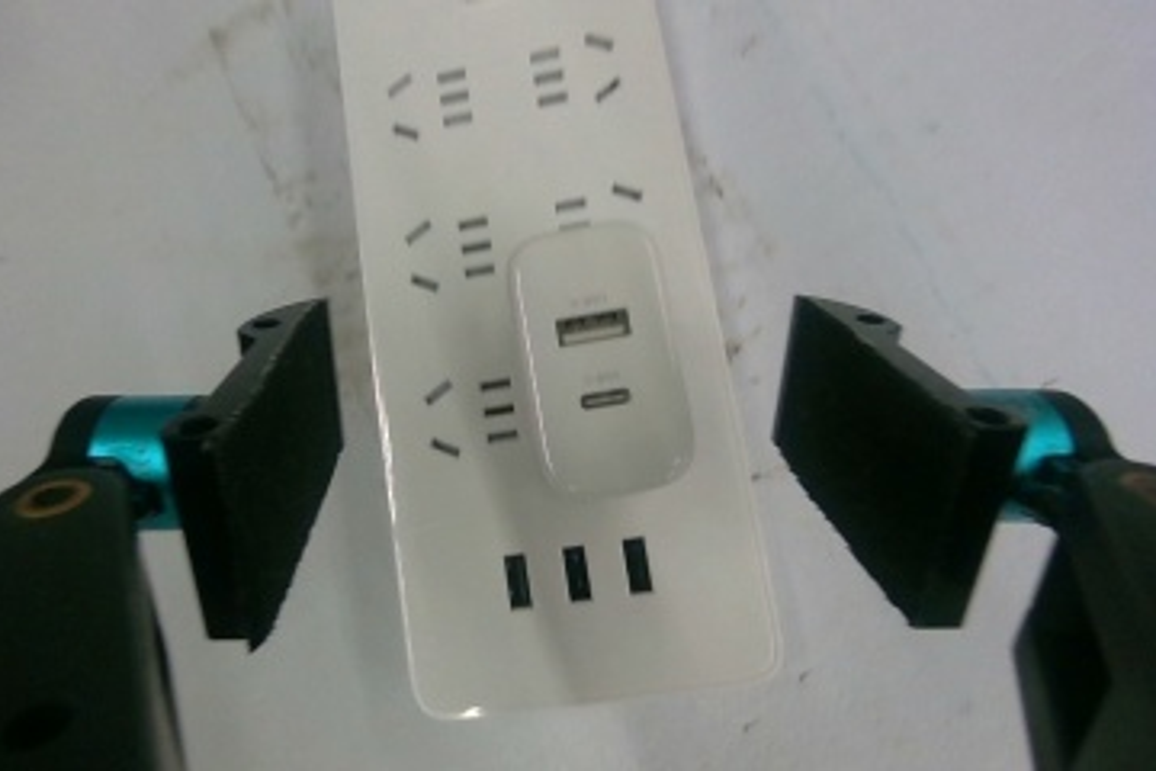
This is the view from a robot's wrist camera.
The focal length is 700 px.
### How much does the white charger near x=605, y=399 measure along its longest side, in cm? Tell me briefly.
About 6.6 cm, I think.

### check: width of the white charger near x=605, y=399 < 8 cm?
Yes

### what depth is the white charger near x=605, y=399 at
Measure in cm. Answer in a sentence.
Its depth is about 16.7 cm.

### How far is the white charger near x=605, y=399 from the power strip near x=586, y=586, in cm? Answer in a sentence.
My estimate is 4.4 cm.

